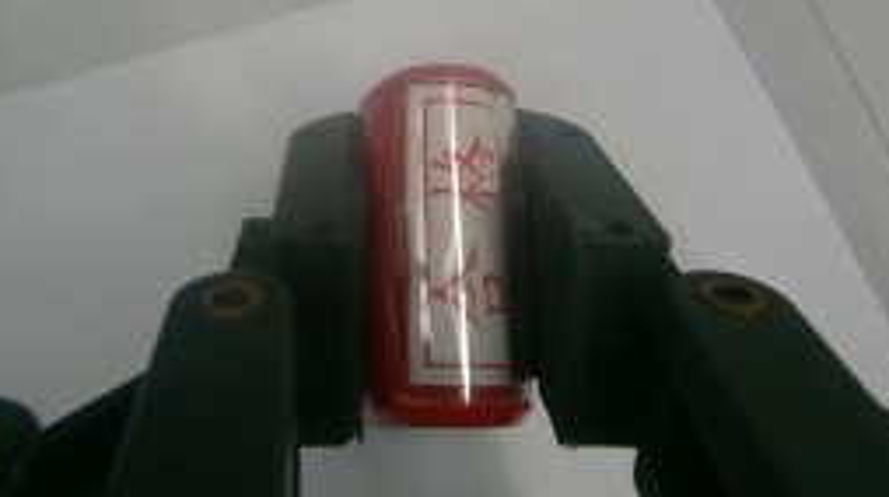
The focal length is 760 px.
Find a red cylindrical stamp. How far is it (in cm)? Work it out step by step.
Location: (435, 113)
Opposite edges: (437, 64), (448, 425)
Size in pixels = sqrt((448 - 437)**2 + (425 - 64)**2) = 361 px
Physical size ~ 4.3 cm
Distance from the camera = focal length * physical size / size in pixels = 760 * 4.3 / 361 = 9.1 cm
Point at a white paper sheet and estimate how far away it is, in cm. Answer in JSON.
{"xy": [92, 180], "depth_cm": 13.4}
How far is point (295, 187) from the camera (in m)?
0.087
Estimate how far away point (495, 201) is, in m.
0.091
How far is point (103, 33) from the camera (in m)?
0.143
